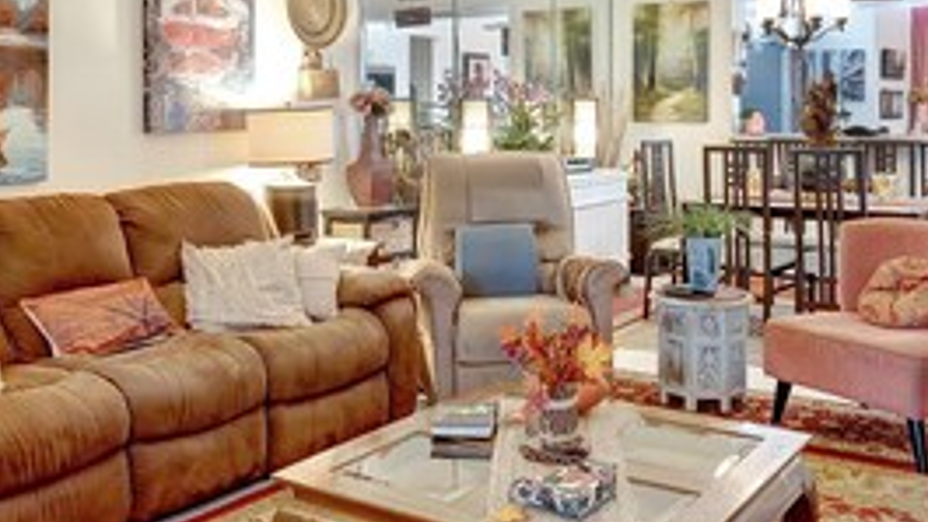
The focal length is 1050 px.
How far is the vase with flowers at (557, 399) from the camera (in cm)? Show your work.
Endpoints: (557, 321), (557, 462)
Physical span ~ 36.9 cm
Span in pixels = 462 - 321 = 141 px
Depth = focal length * physical span / span in pixels = 1050 * 36.9 / 141 = 274.8 cm
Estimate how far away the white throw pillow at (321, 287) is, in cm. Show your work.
Endpoints: (317, 243), (320, 322)
Physical span ~ 30.9 cm
Span in pixels = sqrt((320 - 317)**2 + (322 - 243)**2) = 79 px
Depth = focal length * physical span / span in pixels = 1050 * 30.9 / 79 = 410.7 cm
